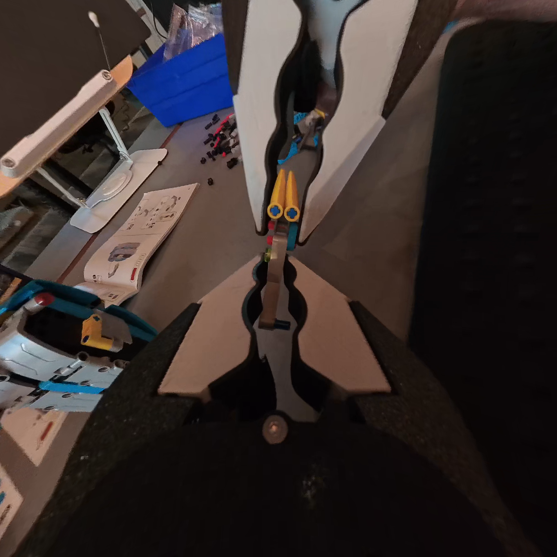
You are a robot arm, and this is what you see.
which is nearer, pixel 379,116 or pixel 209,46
Pixel 379,116

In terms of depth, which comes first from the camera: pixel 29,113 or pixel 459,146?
Pixel 459,146

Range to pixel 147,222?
359 millimeters

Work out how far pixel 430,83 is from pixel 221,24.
420 millimeters

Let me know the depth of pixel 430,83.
266 millimeters

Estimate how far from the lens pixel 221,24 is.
442 millimeters

